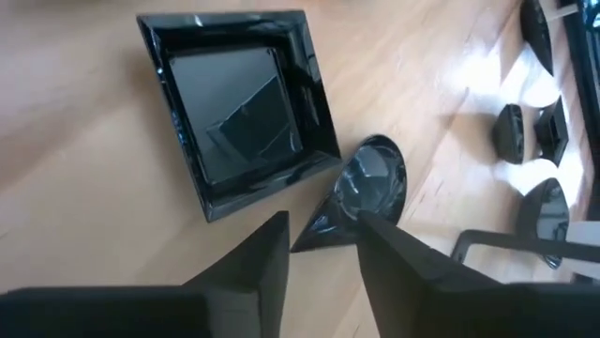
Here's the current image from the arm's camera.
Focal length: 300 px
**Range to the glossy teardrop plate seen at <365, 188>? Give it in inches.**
5.5 inches from the camera.

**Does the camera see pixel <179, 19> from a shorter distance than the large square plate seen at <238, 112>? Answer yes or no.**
Yes

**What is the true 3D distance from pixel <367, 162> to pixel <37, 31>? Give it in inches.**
My estimate is 4.9 inches.

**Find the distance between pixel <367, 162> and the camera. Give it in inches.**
Around 5.6 inches.

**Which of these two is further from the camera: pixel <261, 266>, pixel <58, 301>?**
Pixel <261, 266> is further away.

